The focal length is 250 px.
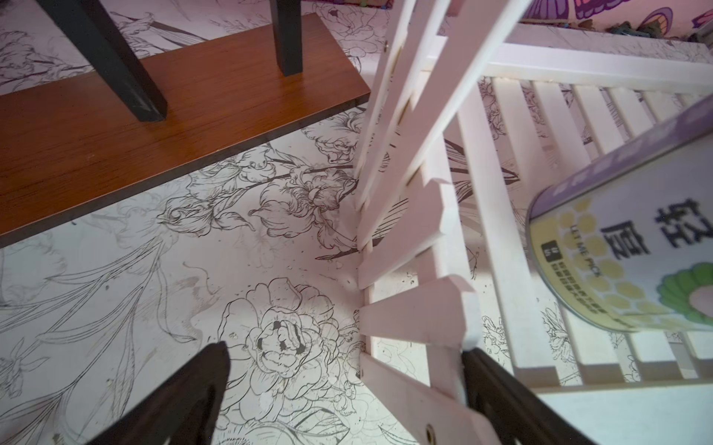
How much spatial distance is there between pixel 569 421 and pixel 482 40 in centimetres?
12.9

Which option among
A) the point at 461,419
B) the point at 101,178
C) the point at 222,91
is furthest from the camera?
the point at 222,91

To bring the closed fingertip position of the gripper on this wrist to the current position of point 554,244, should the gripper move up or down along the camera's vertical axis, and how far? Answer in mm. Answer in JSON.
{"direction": "up", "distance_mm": 39}

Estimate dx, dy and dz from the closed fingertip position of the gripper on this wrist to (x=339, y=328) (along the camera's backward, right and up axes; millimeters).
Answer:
(-132, -6, -43)

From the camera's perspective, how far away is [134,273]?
22.3 cm

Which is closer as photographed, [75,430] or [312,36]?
[75,430]

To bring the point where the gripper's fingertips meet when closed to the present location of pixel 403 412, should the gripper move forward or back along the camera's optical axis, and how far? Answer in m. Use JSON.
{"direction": "forward", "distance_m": 0.023}

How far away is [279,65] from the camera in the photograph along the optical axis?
0.304 metres

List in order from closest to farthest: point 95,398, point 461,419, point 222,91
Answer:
point 461,419
point 95,398
point 222,91

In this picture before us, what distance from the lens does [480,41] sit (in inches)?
2.70

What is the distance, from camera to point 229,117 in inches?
10.79

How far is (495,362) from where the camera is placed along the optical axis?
83 mm

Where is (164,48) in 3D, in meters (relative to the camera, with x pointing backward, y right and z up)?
(-0.317, -0.230, 0.202)

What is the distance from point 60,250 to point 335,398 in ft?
0.891

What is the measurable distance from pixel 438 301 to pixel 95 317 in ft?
0.896

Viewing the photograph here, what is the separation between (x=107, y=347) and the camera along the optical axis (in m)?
0.202

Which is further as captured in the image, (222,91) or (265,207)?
(222,91)

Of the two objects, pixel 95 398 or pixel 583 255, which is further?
pixel 95 398

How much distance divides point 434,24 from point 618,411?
0.161 m

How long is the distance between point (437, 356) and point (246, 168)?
9.76 inches

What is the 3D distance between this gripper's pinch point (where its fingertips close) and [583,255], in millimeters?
104

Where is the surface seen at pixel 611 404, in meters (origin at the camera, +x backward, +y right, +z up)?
(-0.098, 0.104, -0.068)

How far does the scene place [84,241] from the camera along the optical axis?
22.8 centimetres

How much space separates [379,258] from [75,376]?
24.9 cm

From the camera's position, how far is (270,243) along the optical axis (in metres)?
0.247

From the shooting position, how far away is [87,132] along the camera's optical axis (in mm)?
250

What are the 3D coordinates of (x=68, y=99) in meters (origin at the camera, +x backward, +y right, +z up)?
(-0.261, -0.291, 0.117)
